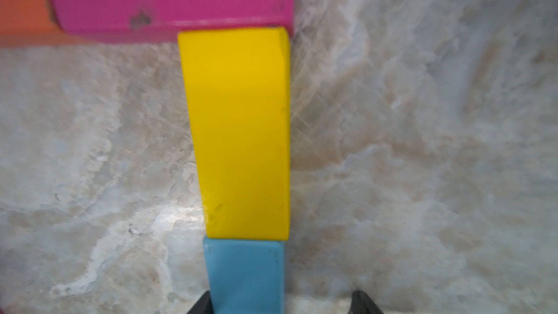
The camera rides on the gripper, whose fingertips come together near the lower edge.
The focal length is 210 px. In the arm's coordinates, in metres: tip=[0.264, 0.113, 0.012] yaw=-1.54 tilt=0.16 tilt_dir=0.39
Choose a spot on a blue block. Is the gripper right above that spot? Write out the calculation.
Blue block: at (245, 288)
Spot straight below the gripper: (289, 303)
Gap right in the image ≈ -0.016 m
Gap up in the image ≈ 0.017 m
Image right, in the arm's axes = (cos(yaw), sin(yaw)) = (cos(-1.54), sin(-1.54)) = (0.031, -1.000)
Image up, in the arm's axes = (-sin(yaw), cos(yaw)) = (1.000, 0.031)
Move = gap right × image right + gap up × image up = -0.016 × (0.031, -1.000) + 0.017 × (1.000, 0.031) = (0.017, 0.017) m
Target = tip + move = (0.264, 0.113) + (0.017, 0.017) = (0.281, 0.130) m
Length of the move = √(0.017² + 0.017²) = 0.024 m
Lined up (within 0.02 m)? 0.024 ≥ 0.02, so no
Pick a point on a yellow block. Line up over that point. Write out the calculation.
Yellow block: at (241, 130)
Spot straight below the gripper: (289, 303)
Gap right in the image ≈ -0.014 m
Gap up in the image ≈ 0.071 m
Image right, in the arm's axes = (cos(yaw), sin(yaw)) = (cos(-1.54), sin(-1.54)) = (0.031, -1.000)
Image up, in the arm's axes = (-sin(yaw), cos(yaw)) = (1.000, 0.031)
Move = gap right × image right + gap up × image up = -0.014 × (0.031, -1.000) + 0.071 × (1.000, 0.031) = (0.071, 0.016) m
Target = tip + move = (0.264, 0.113) + (0.071, 0.016) = (0.335, 0.129) m
Length of the move = √(0.071² + 0.016²) = 0.073 m
Lined up before the move (within 0.02 m)? 0.073 ≥ 0.02, so no
